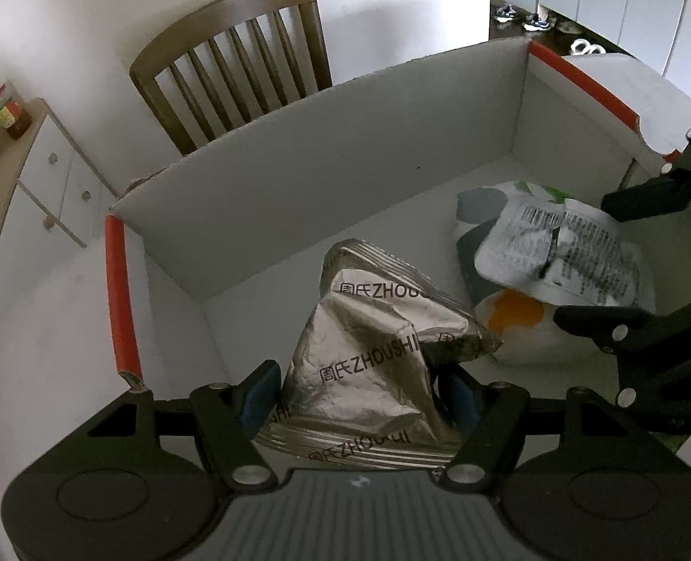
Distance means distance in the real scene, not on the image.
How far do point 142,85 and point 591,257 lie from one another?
797mm

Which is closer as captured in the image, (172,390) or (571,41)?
(172,390)

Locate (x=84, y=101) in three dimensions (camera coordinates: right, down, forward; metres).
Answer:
(-0.646, -0.435, 0.645)

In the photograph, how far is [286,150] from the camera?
7.29 inches

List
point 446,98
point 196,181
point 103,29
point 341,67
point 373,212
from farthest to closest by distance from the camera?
point 341,67 → point 103,29 → point 373,212 → point 446,98 → point 196,181

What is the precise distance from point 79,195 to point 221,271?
28.29 inches

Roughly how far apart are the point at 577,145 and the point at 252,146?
20.1 cm

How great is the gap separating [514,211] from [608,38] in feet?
7.63

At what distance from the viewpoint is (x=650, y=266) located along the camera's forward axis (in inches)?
6.75

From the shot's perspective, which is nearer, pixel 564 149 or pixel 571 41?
pixel 564 149

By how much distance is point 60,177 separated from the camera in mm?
597

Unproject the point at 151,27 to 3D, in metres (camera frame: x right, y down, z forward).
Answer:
(-0.452, -0.577, 0.600)

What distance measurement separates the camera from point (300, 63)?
812 millimetres

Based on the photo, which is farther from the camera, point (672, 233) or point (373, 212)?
point (373, 212)

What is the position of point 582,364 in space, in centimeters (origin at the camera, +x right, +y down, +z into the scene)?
(14.2, 5.1, 18.2)

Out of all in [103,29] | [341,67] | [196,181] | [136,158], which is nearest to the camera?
[196,181]

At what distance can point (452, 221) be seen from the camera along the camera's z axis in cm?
24.7

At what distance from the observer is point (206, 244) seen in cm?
20.8

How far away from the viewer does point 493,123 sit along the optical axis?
0.23 metres

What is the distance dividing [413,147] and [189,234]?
149 mm

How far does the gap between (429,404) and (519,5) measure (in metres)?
2.87

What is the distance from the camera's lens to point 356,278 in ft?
0.49

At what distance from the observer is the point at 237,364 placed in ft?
0.74
